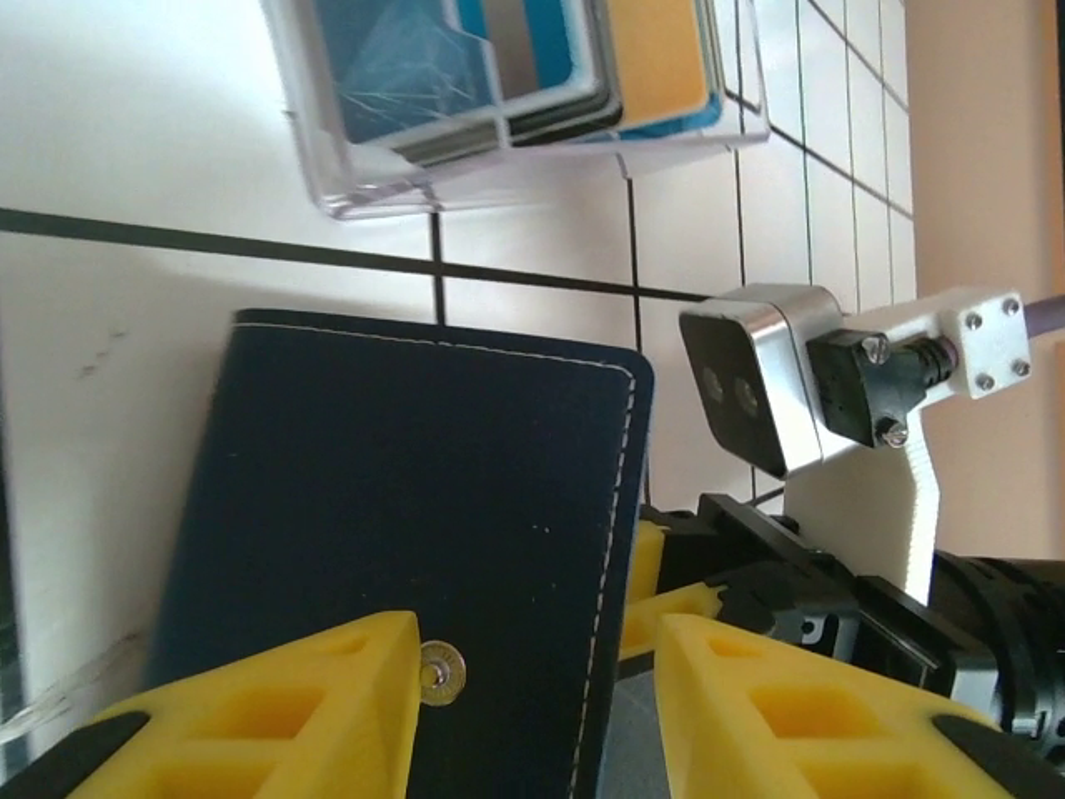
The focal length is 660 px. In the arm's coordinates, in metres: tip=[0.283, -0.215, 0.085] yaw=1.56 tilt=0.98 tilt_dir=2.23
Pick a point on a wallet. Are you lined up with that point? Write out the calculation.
Wallet: at (416, 533)
Going straight down, the gripper lands at: (523, 639)
Gap right in the picture ~ -0.004 m
Gap up in the picture ~ 0.014 m
Picture right, in the arm's axes = (cos(yaw), sin(yaw)) = (cos(1.56), sin(1.56)) = (0.011, 1.000)
Picture up, in the arm's axes = (-sin(yaw), cos(yaw)) = (-1.000, 0.011)
Move = gap right * picture right + gap up * picture up = -0.004 * (0.011, 1.000) + 0.014 * (-1.000, 0.011) = (-0.014, -0.004) m
New position = tip + move = (0.283, -0.215) + (-0.014, -0.004) = (0.269, -0.219) m
Distance to move = sqrt((-0.014)**2 + (-0.004)**2) = 0.015 m
Lined up (within 0.02 m)? 0.015 < 0.02, so yes
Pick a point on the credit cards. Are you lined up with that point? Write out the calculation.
Credit cards: at (666, 59)
Going straight down, the gripper lands at: (523, 639)
Gap right in the picture ~ 0.060 m
Gap up in the picture ~ 0.120 m
Picture right, in the arm's axes = (cos(yaw), sin(yaw)) = (cos(1.56), sin(1.56)) = (0.011, 1.000)
Picture up, in the arm's axes = (-sin(yaw), cos(yaw)) = (-1.000, 0.011)
Move = gap right * picture right + gap up * picture up = 0.060 * (0.011, 1.000) + 0.120 * (-1.000, 0.011) = (-0.119, 0.061) m
New position = tip + move = (0.283, -0.215) + (-0.119, 0.061) = (0.164, -0.154) m
Distance to move = sqrt((-0.119)**2 + 0.061**2) = 0.134 m
Lined up (within 0.02 m)? 0.134 >= 0.02, so no
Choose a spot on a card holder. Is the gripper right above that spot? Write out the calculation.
Card holder: at (383, 187)
Going straight down, the gripper lands at: (523, 639)
Gap right in the picture ~ 0.023 m (measured in the arm's xy plane; from this camera angle, the point appears left of the landing spot)
Gap up in the picture ~ 0.093 m
Picture right, in the arm's axes = (cos(yaw), sin(yaw)) = (cos(1.56), sin(1.56)) = (0.011, 1.000)
Picture up, in the arm's axes = (-sin(yaw), cos(yaw)) = (-1.000, 0.011)
Move = gap right * picture right + gap up * picture up = 0.023 * (0.011, 1.000) + 0.093 * (-1.000, 0.011) = (-0.093, 0.024) m
New position = tip + move = (0.283, -0.215) + (-0.093, 0.024) = (0.190, -0.191) m
Distance to move = sqrt((-0.093)**2 + 0.024**2) = 0.096 m
Lined up (within 0.02 m)? 0.096 >= 0.02, so no
